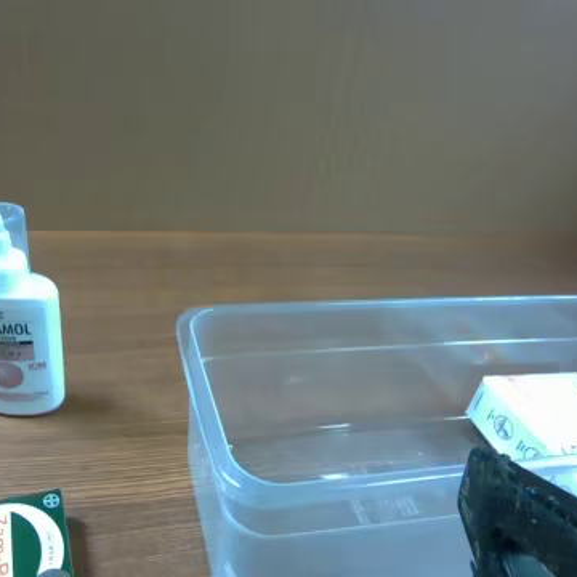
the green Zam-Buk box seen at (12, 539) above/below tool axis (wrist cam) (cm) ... down 13.5
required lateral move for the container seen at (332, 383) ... right
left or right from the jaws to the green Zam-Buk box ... left
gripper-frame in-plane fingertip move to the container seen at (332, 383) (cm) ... right 7.8; down 13.3
